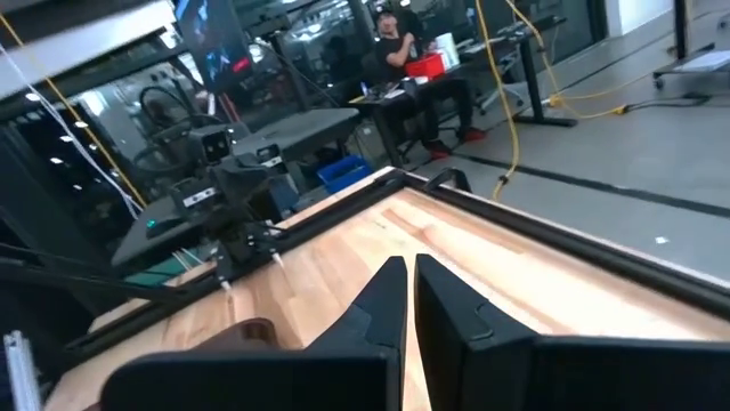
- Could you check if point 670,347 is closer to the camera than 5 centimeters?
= Yes
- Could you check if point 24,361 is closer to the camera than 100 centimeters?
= Yes
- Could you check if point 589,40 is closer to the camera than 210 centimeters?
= No
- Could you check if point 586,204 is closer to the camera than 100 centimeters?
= No
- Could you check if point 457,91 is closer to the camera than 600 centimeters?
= Yes
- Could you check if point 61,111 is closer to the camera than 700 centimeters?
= Yes
